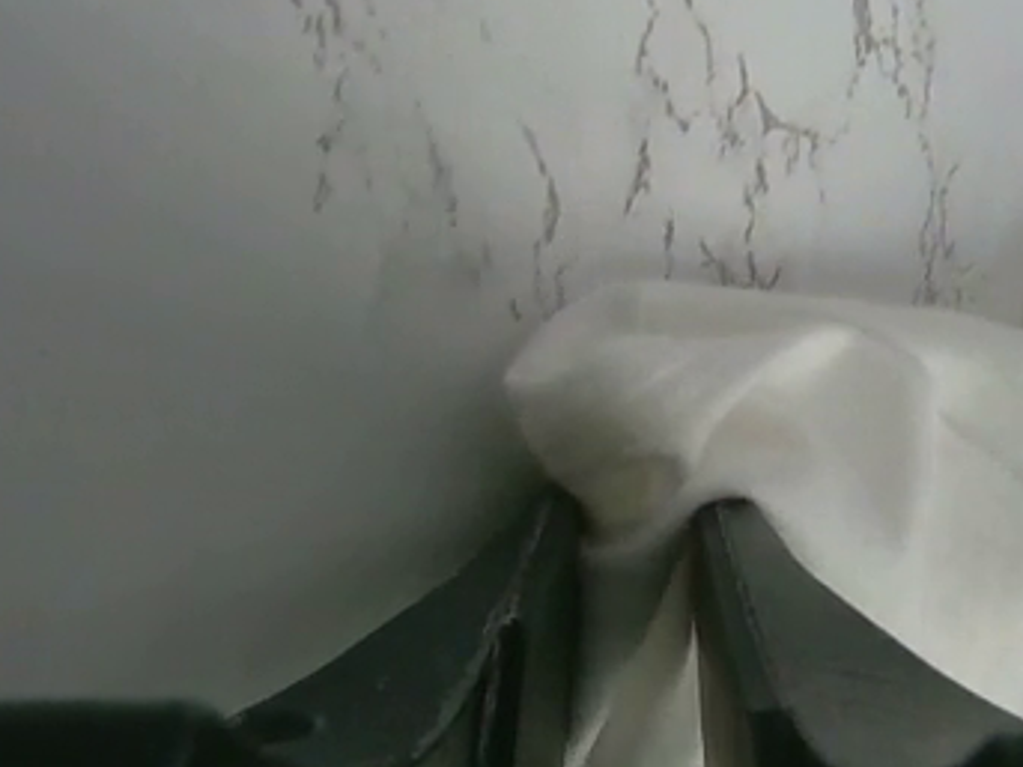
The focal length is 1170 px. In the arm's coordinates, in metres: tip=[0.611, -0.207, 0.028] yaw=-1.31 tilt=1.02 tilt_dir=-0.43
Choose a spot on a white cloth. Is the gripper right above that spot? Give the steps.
White cloth: at (997, 487)
Going straight down, the gripper lands at: (626, 497)
Offset right in the image ≈ 0.075 m
Offset up in the image ≈ -0.012 m
Image right, in the arm's axes = (cos(yaw), sin(yaw)) = (cos(-1.31), sin(-1.31)) = (0.258, -0.966)
Image up, in the arm's axes = (-sin(yaw), cos(yaw)) = (0.966, 0.258)
Move = offset right × image right + offset up × image up = 0.075 × (0.258, -0.966) + (-0.012) × (0.966, 0.258) = (0.008, -0.076) m
Goal = tip + move = (0.611, -0.207) + (0.008, -0.076) = (0.619, -0.283) m
Distance to move = √(0.008² + (-0.076)²) = 0.076 m
Lined up (within 0.02 m)? 0.076 ≥ 0.02, so no
